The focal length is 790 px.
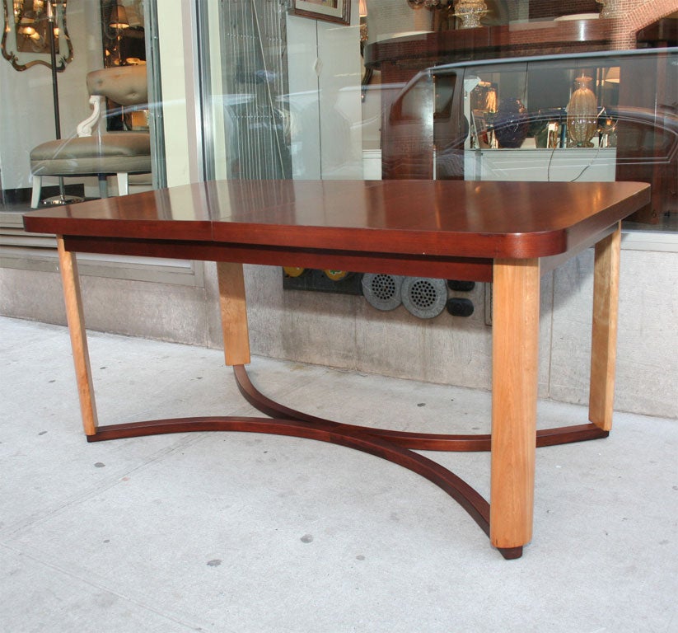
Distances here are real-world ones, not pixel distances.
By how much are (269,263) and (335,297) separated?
3.92 feet

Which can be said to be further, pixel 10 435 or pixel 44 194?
pixel 44 194

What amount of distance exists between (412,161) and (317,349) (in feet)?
2.64

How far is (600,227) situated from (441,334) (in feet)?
3.85

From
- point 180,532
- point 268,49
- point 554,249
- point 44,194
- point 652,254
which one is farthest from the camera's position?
point 44,194

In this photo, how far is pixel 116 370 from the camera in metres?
3.04

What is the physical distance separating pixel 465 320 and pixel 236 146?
3.97ft

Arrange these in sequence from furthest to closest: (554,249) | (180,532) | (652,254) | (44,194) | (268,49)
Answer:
1. (44,194)
2. (268,49)
3. (652,254)
4. (180,532)
5. (554,249)

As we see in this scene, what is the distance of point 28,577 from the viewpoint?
1.62 metres

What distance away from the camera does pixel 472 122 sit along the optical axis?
100 inches

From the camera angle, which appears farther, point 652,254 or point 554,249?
point 652,254

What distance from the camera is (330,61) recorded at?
2.79 metres

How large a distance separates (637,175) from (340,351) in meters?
1.20

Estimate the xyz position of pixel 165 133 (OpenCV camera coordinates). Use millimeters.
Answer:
(-735, -772, 3326)

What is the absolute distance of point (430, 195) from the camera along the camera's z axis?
6.40 feet

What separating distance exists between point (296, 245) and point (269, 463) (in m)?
0.79

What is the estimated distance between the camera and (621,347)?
2.39 meters

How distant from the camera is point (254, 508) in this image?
1879mm

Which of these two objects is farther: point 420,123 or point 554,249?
point 420,123

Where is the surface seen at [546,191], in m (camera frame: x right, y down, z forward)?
(0.49, -0.30, 1.87)

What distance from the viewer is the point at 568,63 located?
2.36 m

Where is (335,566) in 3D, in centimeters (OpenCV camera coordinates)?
(-1, 51, 162)

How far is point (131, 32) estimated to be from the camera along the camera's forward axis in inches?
132
